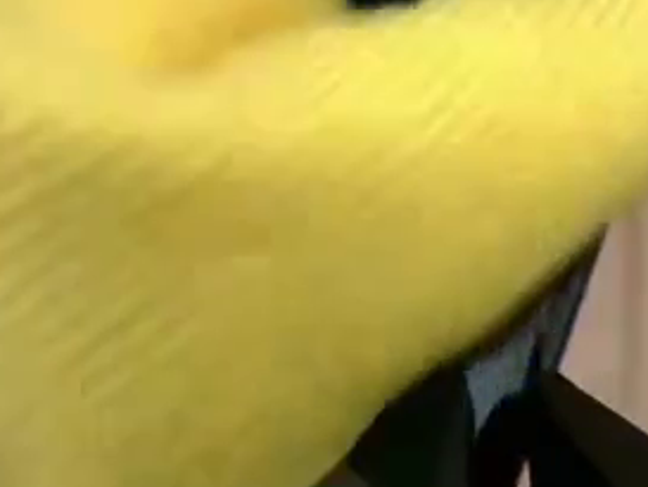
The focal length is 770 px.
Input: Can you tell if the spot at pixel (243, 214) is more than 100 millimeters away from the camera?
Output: No
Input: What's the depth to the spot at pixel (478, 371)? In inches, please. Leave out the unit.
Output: 3.8
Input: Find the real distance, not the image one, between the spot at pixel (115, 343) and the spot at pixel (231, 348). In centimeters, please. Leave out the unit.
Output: 1.1
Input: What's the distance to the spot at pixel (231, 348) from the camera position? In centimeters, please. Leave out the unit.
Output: 8.0
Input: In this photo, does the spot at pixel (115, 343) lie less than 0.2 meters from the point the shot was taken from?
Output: Yes
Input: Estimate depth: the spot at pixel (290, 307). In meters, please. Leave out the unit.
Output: 0.080
